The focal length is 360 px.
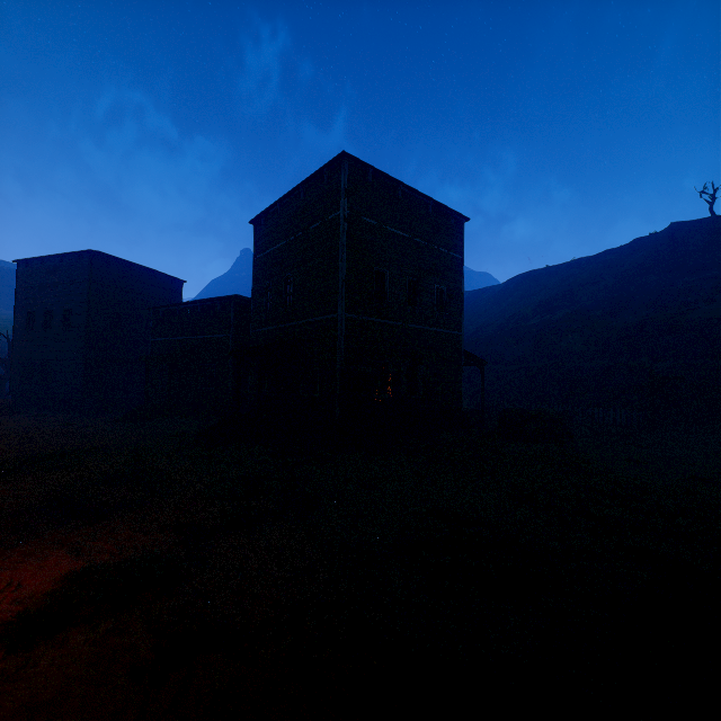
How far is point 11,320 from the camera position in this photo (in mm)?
67000

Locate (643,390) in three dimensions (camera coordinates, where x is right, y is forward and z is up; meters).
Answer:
(16.17, 20.58, -1.70)

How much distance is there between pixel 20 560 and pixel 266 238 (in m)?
16.4

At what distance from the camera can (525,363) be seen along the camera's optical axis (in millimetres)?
34000

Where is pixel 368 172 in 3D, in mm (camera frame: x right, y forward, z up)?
(341, 14539, 7565)

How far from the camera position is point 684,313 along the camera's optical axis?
26.4 meters

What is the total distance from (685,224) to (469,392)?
3556 cm

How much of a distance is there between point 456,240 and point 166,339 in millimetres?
19148

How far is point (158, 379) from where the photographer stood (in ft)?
78.7

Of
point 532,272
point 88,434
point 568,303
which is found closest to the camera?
point 88,434

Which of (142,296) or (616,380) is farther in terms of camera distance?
(142,296)

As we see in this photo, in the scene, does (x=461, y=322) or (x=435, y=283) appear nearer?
(x=435, y=283)

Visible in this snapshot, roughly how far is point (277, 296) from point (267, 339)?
7.29ft

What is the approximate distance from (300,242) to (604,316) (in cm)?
3030

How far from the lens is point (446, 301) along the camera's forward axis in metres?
18.0

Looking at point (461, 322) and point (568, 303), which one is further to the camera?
point (568, 303)

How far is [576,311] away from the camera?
3562 centimetres

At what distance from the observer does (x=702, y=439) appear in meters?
15.5

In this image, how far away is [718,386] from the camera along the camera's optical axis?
1878cm

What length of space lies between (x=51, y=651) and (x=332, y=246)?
13.1 meters

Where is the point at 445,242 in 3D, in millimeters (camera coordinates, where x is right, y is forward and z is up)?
(4243, 17984, 5873)

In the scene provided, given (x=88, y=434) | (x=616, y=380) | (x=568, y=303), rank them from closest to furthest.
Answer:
(x=88, y=434) → (x=616, y=380) → (x=568, y=303)

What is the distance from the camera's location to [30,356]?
26547 millimetres
